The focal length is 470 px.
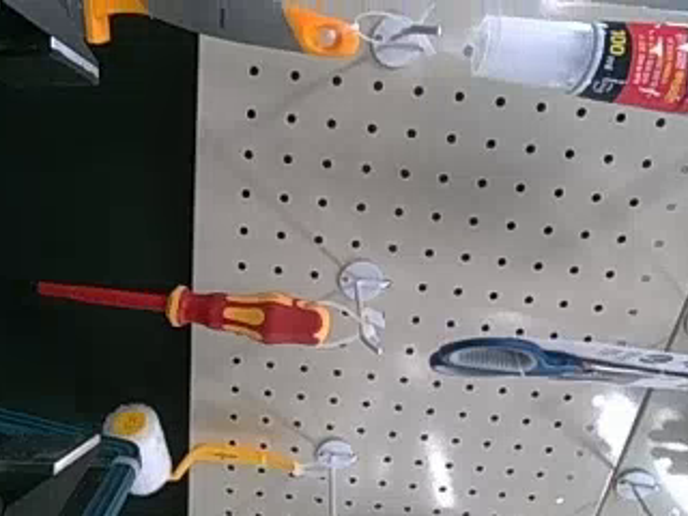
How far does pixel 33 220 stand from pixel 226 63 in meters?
0.205

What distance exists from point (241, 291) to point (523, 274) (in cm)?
22.5

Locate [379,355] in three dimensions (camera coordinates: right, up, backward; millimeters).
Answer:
(30, -83, -395)

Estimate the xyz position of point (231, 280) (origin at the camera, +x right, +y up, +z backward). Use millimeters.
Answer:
(-91, -18, -373)

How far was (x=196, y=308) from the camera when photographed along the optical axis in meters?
0.287

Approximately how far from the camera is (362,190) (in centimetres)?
35.1

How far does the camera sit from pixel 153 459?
1.255 feet

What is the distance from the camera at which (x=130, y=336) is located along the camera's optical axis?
15.81 inches

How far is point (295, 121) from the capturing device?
0.335 meters

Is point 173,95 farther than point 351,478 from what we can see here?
No

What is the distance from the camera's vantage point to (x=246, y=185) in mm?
349

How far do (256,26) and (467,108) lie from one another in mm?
160

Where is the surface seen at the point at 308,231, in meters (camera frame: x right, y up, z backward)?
(-0.028, 0.021, -0.360)

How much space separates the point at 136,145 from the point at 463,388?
33.4cm

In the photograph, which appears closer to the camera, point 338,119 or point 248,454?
point 338,119

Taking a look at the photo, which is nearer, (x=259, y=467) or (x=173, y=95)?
(x=173, y=95)

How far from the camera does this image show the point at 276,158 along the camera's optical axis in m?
0.343

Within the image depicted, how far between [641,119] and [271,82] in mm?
263

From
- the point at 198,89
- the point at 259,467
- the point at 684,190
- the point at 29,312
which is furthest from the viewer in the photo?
the point at 259,467

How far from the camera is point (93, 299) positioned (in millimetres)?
290

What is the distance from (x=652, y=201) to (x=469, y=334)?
0.169 meters

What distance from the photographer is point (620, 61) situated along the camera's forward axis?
0.756ft

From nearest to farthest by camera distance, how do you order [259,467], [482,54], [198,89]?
[482,54] → [198,89] → [259,467]
